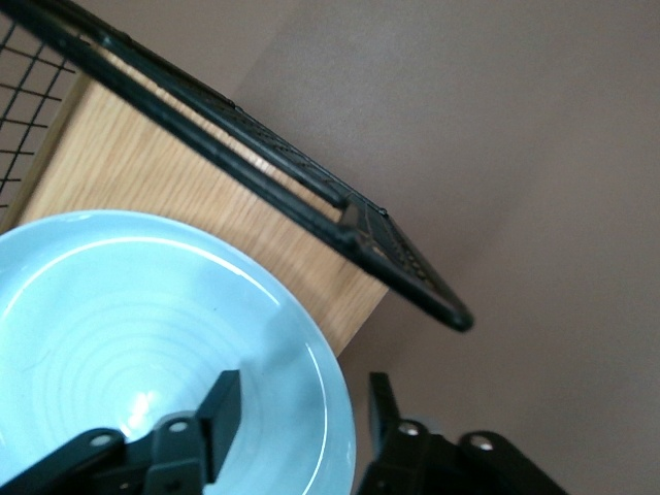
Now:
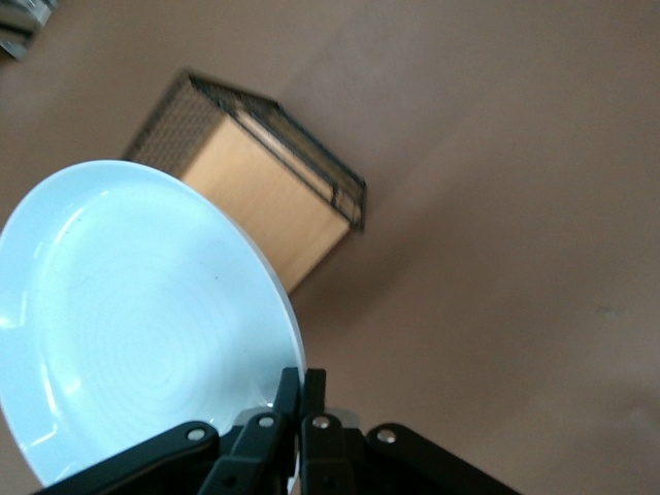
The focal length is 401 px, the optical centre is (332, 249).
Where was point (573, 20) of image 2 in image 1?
out of view
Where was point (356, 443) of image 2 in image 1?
on the gripper
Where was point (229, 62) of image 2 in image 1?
[154, 52]
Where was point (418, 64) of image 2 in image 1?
[448, 17]
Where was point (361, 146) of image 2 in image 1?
[372, 157]
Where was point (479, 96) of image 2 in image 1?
[553, 55]
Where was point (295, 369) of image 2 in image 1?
on the gripper
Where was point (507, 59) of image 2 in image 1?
out of view
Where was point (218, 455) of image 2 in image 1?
on the gripper
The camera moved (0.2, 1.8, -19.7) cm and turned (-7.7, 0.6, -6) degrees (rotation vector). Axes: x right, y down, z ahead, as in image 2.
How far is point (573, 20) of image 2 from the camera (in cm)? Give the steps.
Match in image 1: out of view, so can't triangulate
Depth by eye ~ 43.4 cm
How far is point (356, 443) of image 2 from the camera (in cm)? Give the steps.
Match in image 1: it moves with the camera, so can't triangulate
Depth by eye ~ 11.4 cm
